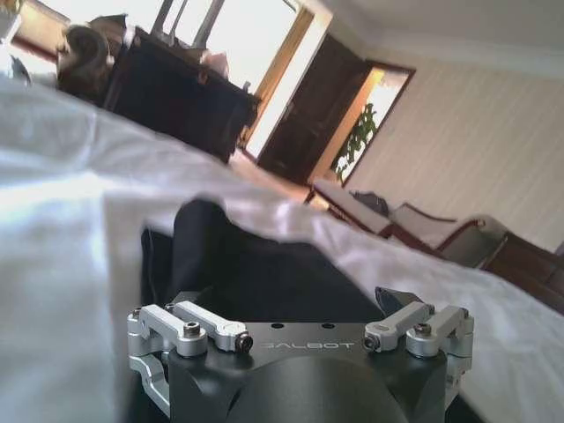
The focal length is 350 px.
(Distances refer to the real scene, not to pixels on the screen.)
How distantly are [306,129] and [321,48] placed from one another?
3.425 ft

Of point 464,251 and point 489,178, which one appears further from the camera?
point 489,178

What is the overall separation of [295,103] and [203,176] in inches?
173.17

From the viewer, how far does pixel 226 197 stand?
0.453 metres

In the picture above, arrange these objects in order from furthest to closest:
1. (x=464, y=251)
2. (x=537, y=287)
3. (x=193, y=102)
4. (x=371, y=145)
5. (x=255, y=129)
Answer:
(x=255, y=129), (x=371, y=145), (x=193, y=102), (x=464, y=251), (x=537, y=287)

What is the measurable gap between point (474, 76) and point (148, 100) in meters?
3.307

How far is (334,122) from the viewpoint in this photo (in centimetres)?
503.3

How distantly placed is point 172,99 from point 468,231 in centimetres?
263.9

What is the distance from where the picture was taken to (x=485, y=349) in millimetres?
401

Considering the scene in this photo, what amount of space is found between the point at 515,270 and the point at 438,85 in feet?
7.722

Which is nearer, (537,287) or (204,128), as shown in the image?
(537,287)

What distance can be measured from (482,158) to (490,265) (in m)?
1.246

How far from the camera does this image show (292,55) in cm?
454.8

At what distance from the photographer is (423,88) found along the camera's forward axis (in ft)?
13.369

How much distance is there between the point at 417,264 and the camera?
706 mm

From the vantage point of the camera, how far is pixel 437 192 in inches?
142.54

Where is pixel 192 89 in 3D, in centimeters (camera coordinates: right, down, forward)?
(-74.5, -109.2, 298.8)

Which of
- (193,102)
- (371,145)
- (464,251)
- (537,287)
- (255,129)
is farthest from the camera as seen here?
(255,129)

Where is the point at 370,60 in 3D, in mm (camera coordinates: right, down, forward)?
(1292, -2164, 4797)

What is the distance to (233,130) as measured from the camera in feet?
11.113

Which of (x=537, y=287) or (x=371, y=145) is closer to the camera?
(x=537, y=287)

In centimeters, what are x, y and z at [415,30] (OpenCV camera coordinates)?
(165.5, -222.7, 411.9)

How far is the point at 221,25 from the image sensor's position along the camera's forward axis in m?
4.055
